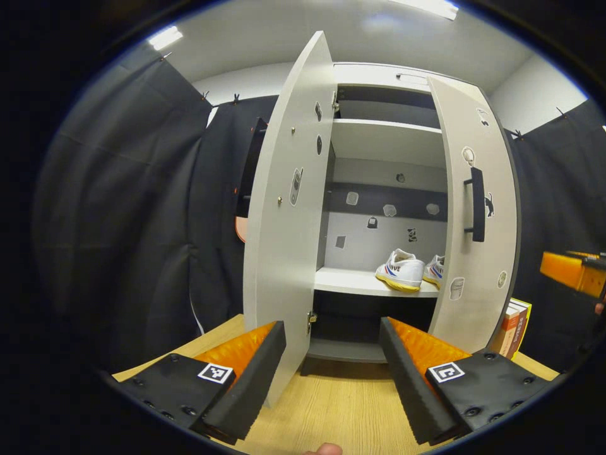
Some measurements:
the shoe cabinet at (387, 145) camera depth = 55 cm.
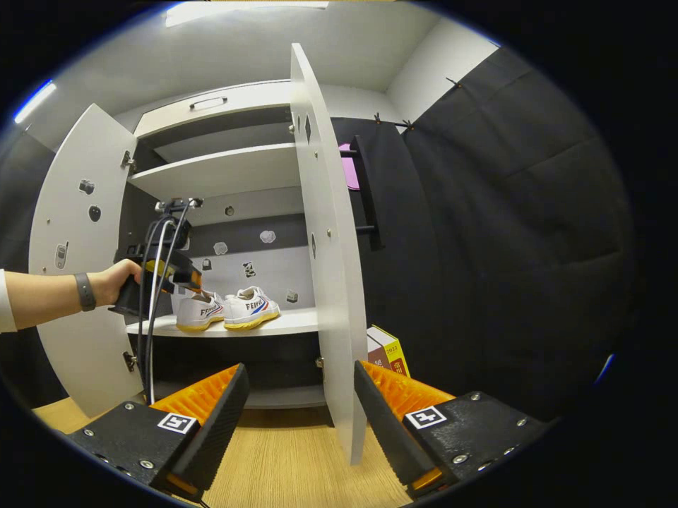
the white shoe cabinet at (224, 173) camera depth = 54 cm.
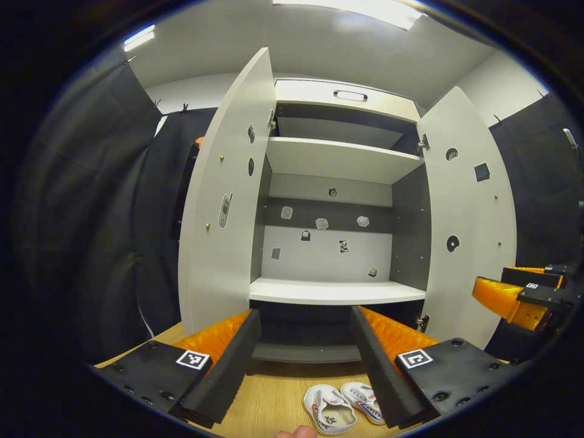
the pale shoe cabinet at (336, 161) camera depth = 62 cm.
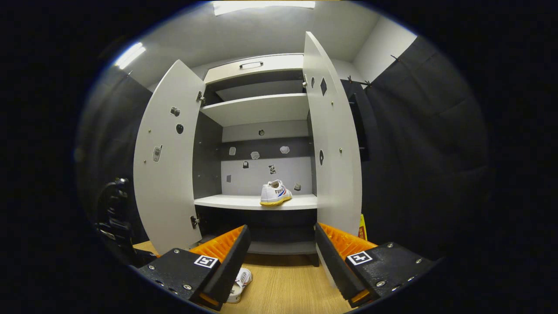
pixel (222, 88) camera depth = 60 cm.
